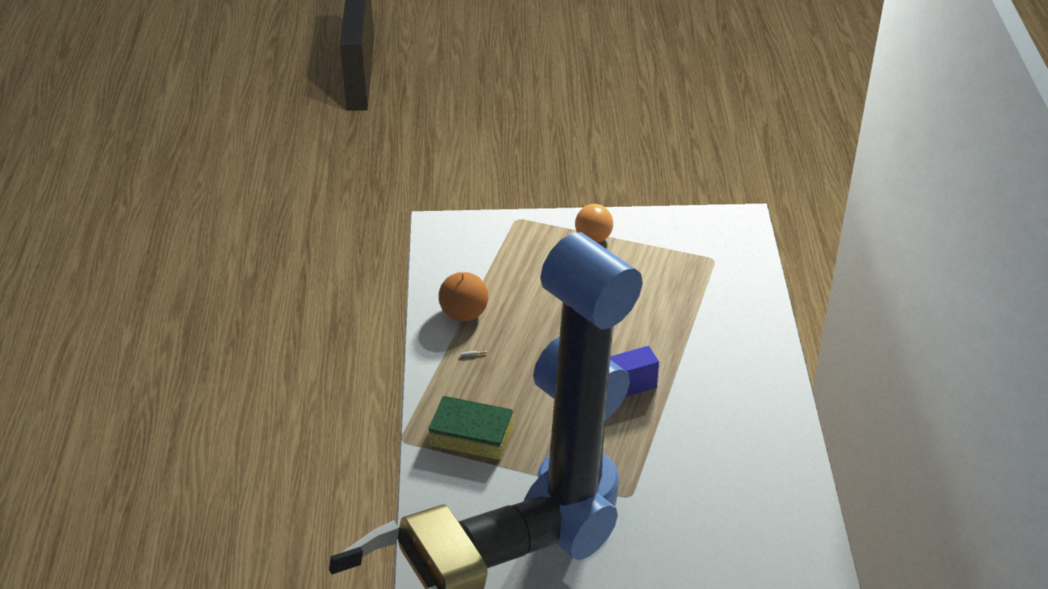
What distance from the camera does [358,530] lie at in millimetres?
2838

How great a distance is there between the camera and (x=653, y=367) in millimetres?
1881

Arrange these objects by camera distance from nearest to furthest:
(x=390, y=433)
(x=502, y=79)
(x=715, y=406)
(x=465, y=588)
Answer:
(x=465, y=588), (x=715, y=406), (x=390, y=433), (x=502, y=79)

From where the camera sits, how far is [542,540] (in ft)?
5.290

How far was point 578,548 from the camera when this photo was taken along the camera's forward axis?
64.12 inches

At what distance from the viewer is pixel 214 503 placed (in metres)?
2.889

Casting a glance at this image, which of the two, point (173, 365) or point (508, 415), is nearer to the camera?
point (508, 415)

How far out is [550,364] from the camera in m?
1.627

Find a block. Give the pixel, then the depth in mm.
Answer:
(639,369), 1872 mm

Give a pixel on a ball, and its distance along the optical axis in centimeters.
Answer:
(594, 222), 208.8 centimeters

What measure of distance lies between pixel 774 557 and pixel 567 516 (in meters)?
0.267

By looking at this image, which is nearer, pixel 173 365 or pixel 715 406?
pixel 715 406

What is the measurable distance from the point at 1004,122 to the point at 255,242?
2270mm

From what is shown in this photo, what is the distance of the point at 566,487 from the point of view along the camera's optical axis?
1616 millimetres

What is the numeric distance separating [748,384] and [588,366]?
42.1 centimetres

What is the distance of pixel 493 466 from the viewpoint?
5.939 ft

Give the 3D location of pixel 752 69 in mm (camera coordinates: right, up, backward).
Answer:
(630, 621, -4023)

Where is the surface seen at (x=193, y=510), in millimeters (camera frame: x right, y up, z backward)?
(-652, -426, -2877)

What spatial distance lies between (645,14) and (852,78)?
2.107ft
